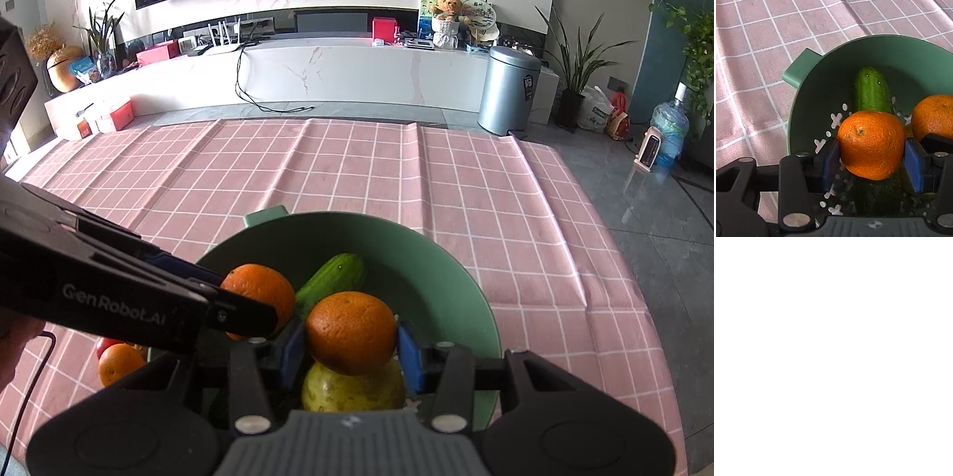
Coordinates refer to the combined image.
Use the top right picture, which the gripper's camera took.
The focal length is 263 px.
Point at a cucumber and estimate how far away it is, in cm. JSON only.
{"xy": [871, 87], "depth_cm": 21.6}
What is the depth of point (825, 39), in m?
0.313
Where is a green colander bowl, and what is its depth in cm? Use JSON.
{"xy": [908, 50], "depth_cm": 24.5}
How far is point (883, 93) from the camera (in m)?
0.216
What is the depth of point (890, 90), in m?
0.273
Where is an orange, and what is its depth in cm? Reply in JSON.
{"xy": [871, 144], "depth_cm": 14.3}
